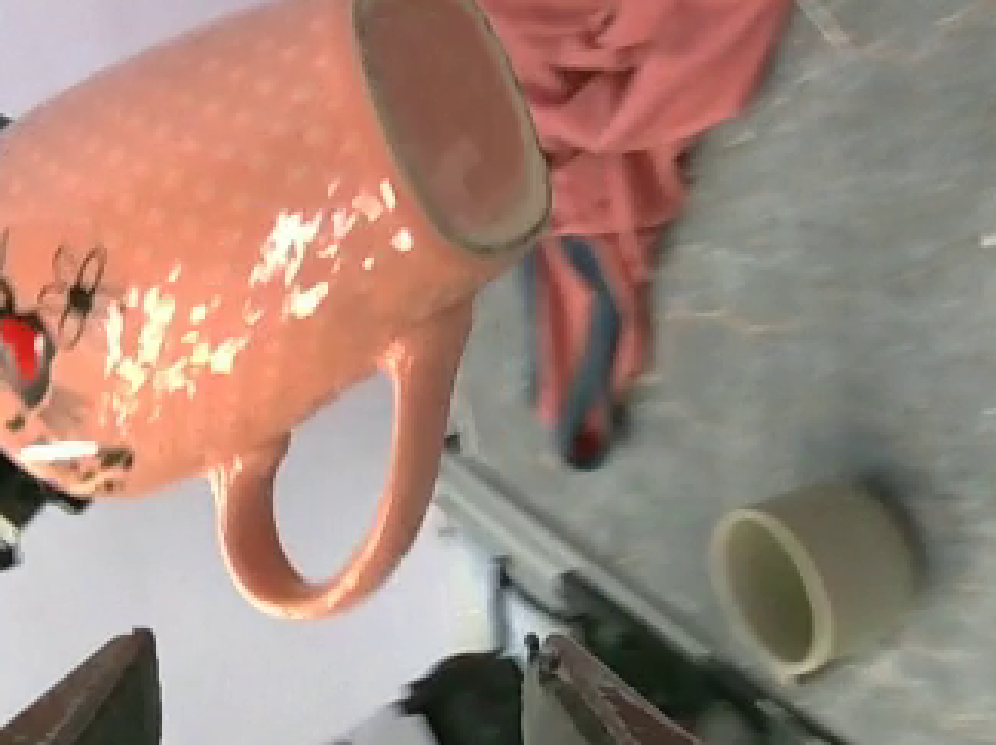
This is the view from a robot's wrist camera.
If a robot misplaced the orange mug onto the cup's location, which direction in the image fixes it, left or right?
A) left B) right

A

With view-space z negative in front of the camera, would the orange mug or the cup have a z of greater magnitude? Pick the orange mug or the cup.
A) the cup B) the orange mug

A

If this image were mirrored top-to-bottom, would the cup then be to the right or left of the orange mug?
A) left B) right

B

In a nearest-first ordering of the cup and the orange mug by distance from the camera, would placing the orange mug second be wrong or correct?
A) wrong B) correct

A

